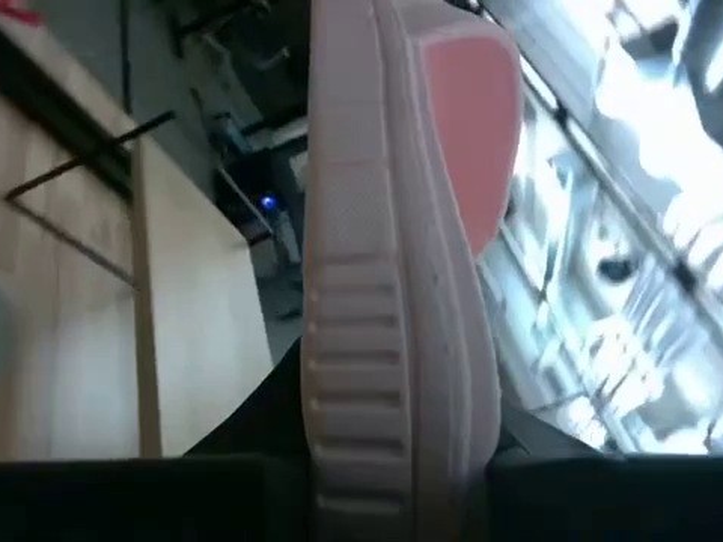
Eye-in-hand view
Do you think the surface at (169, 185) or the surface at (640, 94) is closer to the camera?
the surface at (169, 185)
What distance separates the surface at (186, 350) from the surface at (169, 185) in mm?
164mm
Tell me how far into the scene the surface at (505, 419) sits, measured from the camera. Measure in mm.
70mm
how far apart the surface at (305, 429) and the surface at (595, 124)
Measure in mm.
3754mm
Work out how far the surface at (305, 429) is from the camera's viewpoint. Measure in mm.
63mm
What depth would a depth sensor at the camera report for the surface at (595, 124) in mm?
3340mm
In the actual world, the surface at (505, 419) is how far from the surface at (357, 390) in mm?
22mm
